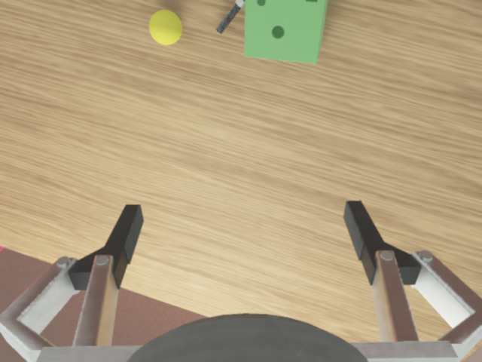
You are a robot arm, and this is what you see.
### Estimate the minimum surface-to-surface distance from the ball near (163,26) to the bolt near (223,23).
Approx. 4.5 centimeters.

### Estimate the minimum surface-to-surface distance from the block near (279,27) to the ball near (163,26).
Approx. 9.6 centimeters.

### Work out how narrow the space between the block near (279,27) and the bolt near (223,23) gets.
Approx. 0.9 centimeters.

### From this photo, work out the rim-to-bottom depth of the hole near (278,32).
Approx. 0.9 centimeters.

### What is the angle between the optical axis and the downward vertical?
Approx. 40 deg.

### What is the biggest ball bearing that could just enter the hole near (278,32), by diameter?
Approx. 1.5 centimeters.

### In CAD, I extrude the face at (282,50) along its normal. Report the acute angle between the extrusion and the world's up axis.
Approx. 0 deg.

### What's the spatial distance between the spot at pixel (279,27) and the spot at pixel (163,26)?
Approx. 15.1 centimeters.

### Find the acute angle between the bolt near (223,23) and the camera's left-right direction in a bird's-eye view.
Approx. 51 deg.

